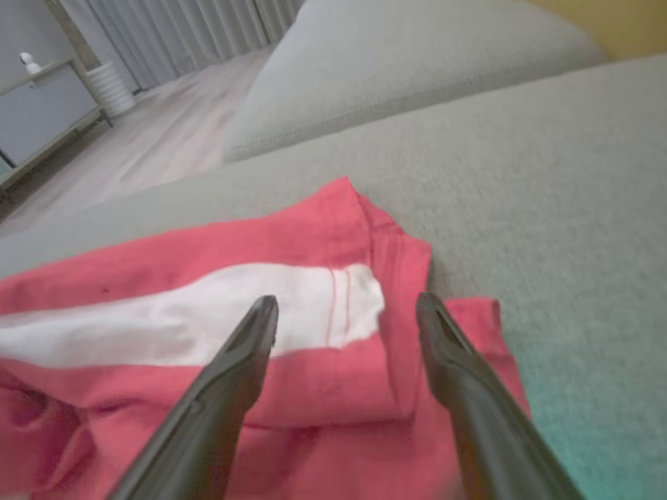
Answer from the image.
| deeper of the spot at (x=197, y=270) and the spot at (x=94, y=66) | The spot at (x=94, y=66) |
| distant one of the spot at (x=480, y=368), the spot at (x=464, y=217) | The spot at (x=464, y=217) |
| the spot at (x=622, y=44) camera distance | 42.4 cm |
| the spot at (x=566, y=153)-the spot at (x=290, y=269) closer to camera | The spot at (x=290, y=269) |
